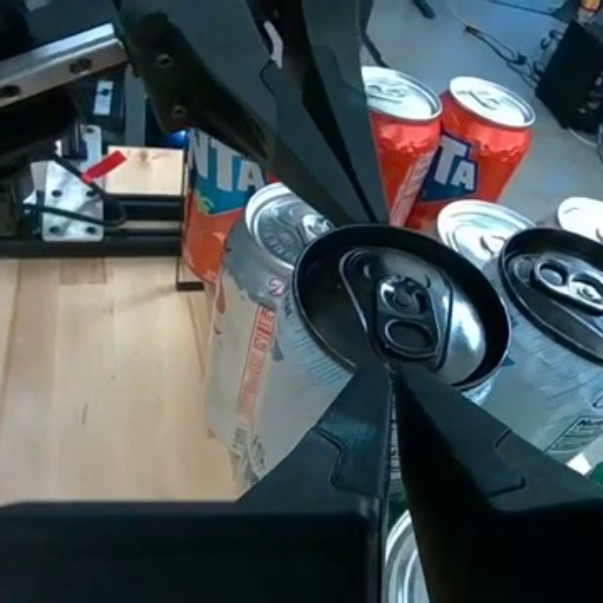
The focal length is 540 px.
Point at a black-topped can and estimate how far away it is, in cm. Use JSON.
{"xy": [391, 300], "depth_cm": 12.9}
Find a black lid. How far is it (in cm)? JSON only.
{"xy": [580, 292], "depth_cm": 14.9}
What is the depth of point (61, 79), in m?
0.150
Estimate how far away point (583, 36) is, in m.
3.103
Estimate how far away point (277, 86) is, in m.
0.143
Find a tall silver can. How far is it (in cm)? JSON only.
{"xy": [595, 320], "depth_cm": 14.3}
